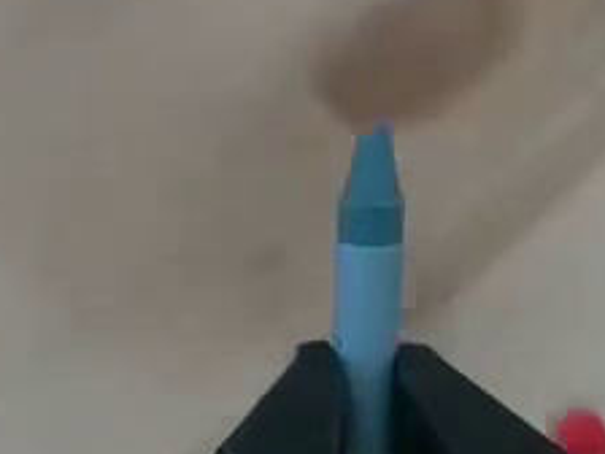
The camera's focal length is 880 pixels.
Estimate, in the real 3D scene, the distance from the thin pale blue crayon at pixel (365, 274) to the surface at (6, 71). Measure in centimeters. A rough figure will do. 5cm.
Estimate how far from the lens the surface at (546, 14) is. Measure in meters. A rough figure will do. 0.12m.
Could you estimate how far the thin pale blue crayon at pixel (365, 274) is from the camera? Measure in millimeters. 97mm.
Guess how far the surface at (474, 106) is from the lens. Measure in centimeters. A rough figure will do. 12cm.
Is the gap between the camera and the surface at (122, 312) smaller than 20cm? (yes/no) Yes.
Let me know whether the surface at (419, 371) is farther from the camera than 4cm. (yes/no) Yes.
